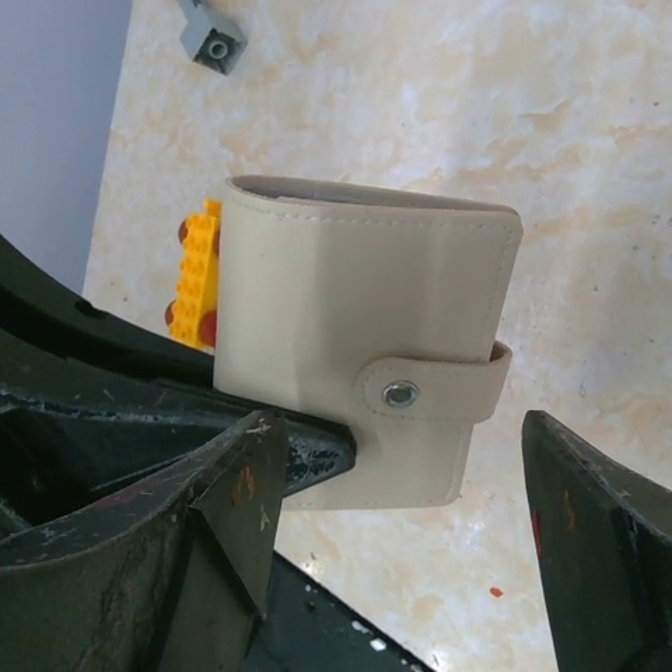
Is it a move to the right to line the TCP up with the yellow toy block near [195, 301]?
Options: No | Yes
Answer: No
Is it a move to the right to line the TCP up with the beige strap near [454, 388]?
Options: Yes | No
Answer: Yes
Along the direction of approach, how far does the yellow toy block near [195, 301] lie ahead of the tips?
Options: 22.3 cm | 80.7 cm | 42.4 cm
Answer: 22.3 cm
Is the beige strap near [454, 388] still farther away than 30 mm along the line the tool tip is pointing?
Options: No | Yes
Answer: No
